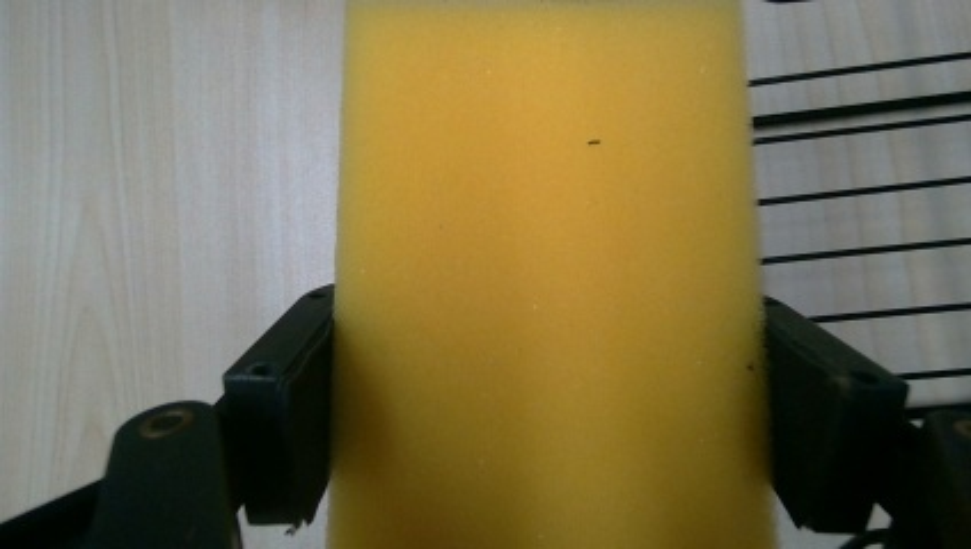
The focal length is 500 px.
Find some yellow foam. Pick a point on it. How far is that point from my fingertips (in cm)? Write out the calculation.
Where the fingertips would meet: pixel (524, 303), depth ≈ 11.2 cm
Yellow foam: pixel (543, 284), depth ≈ 6.7 cm
Forward = object depth − fingertip depth = 6.7 − 11.2 = -4.5 cm
Right of the fingertips ≈ -0.1 cm
Down from the fingertips ≈ -0.5 cm
Distance = √(forward² + right² + down²) = √((-4.5)² + (-0.1)² + (-0.5)²) = 4.5 cm
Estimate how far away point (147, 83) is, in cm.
20.2
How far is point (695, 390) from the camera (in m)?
0.067
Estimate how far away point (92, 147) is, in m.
0.200
